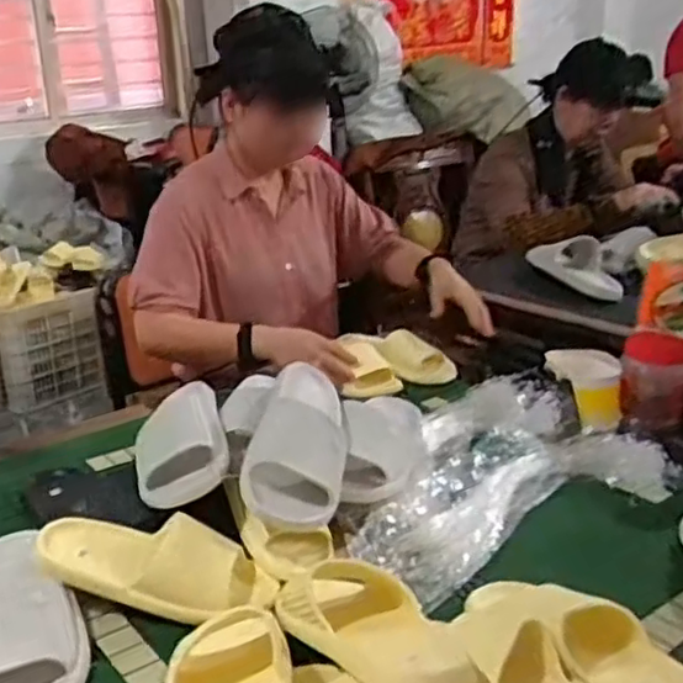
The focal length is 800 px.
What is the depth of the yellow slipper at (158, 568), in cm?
84.3
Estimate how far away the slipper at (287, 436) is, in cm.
93.2
